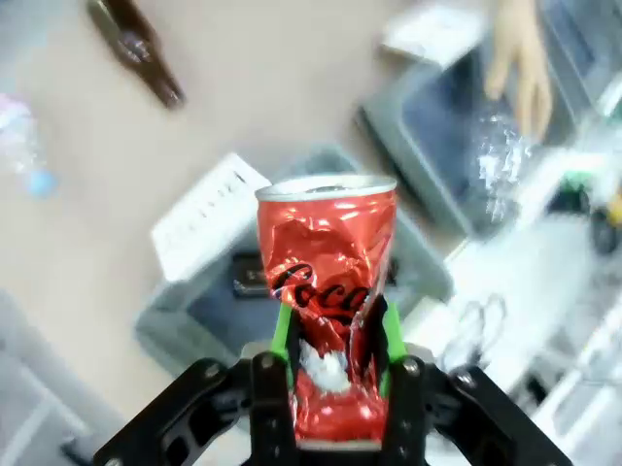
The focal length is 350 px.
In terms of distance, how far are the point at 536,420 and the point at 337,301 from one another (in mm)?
832

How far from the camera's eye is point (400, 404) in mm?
90

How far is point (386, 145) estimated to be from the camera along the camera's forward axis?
0.393 meters

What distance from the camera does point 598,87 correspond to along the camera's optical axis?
47.0 cm

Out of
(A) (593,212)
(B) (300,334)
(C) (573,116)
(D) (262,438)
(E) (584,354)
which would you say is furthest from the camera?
(A) (593,212)

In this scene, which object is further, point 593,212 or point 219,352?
point 593,212

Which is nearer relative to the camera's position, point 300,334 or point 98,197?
point 300,334

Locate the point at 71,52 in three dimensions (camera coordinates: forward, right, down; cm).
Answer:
(32.9, -30.5, -23.6)

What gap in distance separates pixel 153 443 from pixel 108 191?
0.367 meters

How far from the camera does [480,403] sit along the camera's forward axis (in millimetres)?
89

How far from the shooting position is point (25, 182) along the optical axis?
0.335 metres

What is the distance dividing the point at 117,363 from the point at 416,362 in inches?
16.55

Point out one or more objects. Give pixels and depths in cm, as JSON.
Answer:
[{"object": "can", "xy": [329, 282], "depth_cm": 12.2}]

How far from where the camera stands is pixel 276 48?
39.1 cm

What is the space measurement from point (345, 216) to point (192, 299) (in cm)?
33.0

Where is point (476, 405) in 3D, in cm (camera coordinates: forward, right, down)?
(9.0, 5.0, 5.0)

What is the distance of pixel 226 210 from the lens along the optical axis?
0.328 meters

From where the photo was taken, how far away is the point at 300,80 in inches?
15.85
